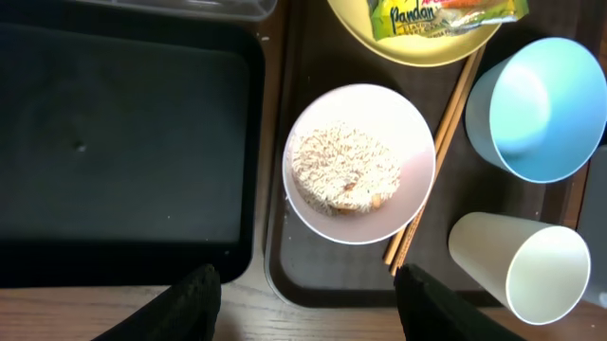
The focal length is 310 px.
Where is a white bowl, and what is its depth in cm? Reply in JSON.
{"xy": [367, 105], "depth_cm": 24.0}
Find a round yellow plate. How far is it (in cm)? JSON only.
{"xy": [412, 50], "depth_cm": 27.2}
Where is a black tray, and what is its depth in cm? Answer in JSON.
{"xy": [131, 85], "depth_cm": 23.1}
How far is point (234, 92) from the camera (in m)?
0.246
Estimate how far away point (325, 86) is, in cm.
26.0
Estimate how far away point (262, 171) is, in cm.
26.0
